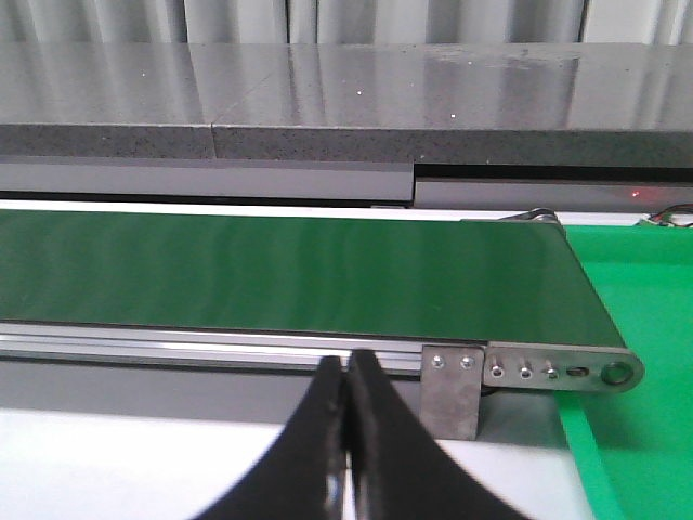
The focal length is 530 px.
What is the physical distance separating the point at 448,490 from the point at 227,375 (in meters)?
0.324

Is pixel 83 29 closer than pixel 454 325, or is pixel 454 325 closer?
pixel 454 325

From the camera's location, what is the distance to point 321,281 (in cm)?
34.5

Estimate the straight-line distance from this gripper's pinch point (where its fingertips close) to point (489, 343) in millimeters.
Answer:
185

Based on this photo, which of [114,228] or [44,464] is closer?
[44,464]

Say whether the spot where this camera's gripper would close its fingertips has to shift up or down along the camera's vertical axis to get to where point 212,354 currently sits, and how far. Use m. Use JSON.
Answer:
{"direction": "down", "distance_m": 0.030}

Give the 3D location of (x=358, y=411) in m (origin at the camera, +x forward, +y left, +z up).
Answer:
(0.089, -0.001, -0.027)

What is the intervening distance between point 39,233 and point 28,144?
247 mm

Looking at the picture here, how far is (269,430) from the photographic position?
0.328 metres

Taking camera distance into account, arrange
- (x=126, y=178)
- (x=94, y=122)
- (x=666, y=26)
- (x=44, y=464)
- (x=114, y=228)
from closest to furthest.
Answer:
(x=44, y=464) → (x=114, y=228) → (x=94, y=122) → (x=126, y=178) → (x=666, y=26)

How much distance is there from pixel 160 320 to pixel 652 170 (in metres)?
0.505

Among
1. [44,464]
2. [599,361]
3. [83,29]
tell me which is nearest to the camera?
[599,361]

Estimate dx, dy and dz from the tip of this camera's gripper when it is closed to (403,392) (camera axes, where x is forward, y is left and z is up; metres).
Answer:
(0.200, -0.031, -0.054)

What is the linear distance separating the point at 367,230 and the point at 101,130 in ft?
1.159

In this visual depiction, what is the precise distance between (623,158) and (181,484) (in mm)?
495

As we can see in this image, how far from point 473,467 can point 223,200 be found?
0.430 metres

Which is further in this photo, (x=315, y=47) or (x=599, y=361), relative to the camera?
(x=315, y=47)

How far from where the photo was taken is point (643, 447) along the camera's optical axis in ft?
0.992

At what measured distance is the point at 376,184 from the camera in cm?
59.3

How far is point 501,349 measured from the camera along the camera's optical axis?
283 millimetres

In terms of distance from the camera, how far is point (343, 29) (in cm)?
106.3

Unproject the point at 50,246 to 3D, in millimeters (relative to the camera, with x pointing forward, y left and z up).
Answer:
(393, 221, 2)

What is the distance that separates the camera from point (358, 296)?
1.080ft

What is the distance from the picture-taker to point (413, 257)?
0.370m

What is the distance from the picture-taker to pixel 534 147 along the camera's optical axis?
54.5 cm

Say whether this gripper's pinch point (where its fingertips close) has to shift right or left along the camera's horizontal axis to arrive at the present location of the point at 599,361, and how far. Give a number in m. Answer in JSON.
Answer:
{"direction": "right", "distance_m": 0.129}

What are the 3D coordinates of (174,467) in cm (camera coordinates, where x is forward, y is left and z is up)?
(30.5, 10.0, -12.5)
